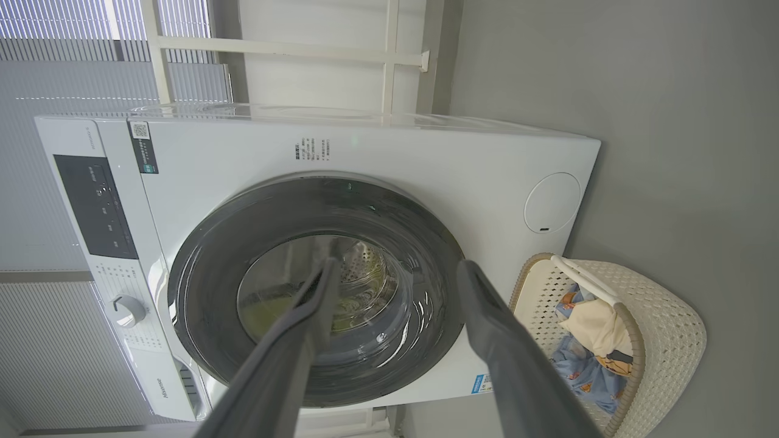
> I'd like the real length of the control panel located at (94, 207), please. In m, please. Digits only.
0.142
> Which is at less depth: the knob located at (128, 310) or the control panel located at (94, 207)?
control panel
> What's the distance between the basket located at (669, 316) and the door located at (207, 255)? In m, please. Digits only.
0.566
